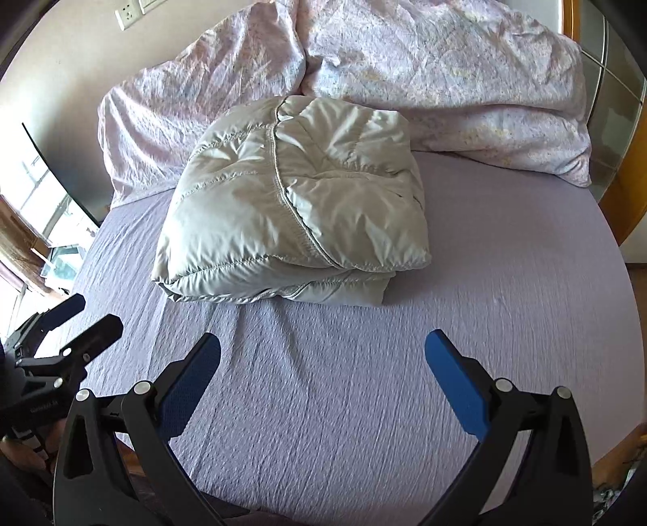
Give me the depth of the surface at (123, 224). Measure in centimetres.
40.7
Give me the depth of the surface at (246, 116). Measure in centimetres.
28.6
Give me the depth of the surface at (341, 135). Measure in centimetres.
26.7
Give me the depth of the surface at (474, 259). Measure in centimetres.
23.7
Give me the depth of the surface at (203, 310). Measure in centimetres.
26.0
